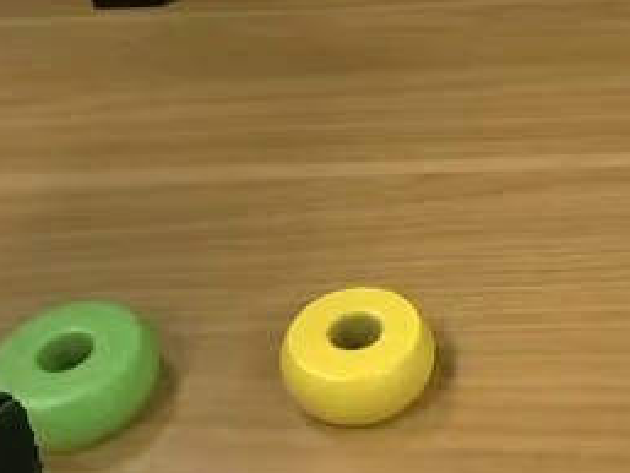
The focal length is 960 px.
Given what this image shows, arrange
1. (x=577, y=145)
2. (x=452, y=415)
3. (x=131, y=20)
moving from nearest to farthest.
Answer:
1. (x=452, y=415)
2. (x=577, y=145)
3. (x=131, y=20)

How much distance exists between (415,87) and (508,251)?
0.141 metres

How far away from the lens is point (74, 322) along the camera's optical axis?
34.3cm

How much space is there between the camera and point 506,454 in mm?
295

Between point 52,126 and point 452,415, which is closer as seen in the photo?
point 452,415

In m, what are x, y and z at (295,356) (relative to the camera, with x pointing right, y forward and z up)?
(-0.005, 0.314, -0.037)

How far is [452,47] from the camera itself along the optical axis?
511 millimetres

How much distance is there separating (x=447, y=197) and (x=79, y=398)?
0.166 meters

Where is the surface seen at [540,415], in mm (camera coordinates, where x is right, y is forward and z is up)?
(72, 304, -57)

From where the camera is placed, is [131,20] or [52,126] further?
[131,20]

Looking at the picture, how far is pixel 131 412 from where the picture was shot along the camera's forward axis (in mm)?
325

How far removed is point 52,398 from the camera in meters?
0.315

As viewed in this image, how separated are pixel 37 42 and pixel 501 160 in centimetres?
30.1

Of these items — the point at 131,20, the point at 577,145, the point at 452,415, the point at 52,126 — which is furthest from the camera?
the point at 131,20

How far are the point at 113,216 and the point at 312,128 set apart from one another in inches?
3.92

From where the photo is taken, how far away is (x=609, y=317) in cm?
33.2

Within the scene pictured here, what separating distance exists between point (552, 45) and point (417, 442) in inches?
10.68

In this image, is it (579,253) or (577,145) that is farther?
(577,145)

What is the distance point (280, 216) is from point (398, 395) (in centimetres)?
12.4

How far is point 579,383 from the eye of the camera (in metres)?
0.311

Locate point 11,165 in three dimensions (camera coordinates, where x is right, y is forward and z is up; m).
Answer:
(-0.138, 0.471, 0.035)

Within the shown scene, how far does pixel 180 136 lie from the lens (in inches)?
18.58

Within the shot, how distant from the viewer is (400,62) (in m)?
0.505
